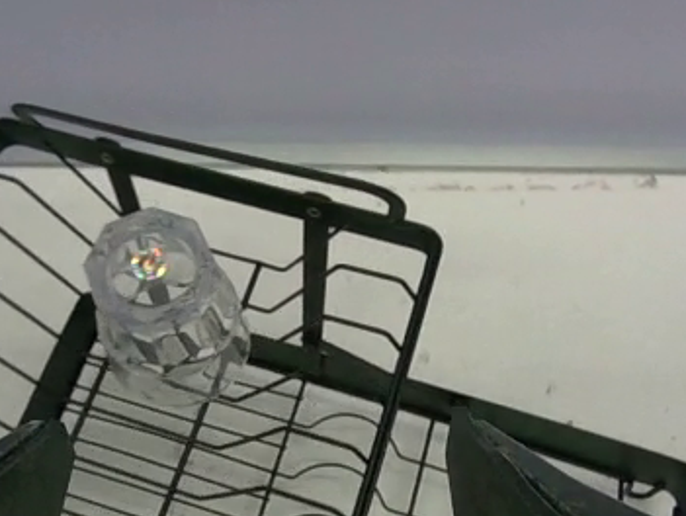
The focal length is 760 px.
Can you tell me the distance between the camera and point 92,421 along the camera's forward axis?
0.490 meters

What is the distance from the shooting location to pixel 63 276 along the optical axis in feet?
1.825

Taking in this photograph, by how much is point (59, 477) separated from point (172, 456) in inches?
13.93

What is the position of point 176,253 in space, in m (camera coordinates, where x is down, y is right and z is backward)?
(-0.002, -0.061, -0.279)

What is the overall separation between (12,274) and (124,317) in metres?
0.337

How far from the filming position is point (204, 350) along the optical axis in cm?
29.7

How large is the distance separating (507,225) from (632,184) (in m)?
0.110

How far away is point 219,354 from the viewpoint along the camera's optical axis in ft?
1.001

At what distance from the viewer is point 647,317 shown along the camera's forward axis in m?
0.568

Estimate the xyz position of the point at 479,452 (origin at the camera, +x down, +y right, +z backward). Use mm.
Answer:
(34, 24, -131)

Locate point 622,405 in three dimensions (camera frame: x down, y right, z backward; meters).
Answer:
(0.103, 0.194, -0.533)

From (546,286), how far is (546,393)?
0.085 metres

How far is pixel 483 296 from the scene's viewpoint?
1.873 ft

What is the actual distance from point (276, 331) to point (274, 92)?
0.188 meters

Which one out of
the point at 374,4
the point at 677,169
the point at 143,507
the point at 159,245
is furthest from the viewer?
the point at 677,169

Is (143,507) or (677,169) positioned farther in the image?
(677,169)

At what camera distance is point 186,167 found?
1.052ft

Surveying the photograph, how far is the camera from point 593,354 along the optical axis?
552 millimetres

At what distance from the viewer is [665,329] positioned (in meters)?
0.564

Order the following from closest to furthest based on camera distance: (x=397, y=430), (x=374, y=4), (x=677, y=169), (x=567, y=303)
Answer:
1. (x=397, y=430)
2. (x=374, y=4)
3. (x=567, y=303)
4. (x=677, y=169)

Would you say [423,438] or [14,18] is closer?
[423,438]

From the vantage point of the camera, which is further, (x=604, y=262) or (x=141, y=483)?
(x=604, y=262)

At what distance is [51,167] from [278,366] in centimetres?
26.6
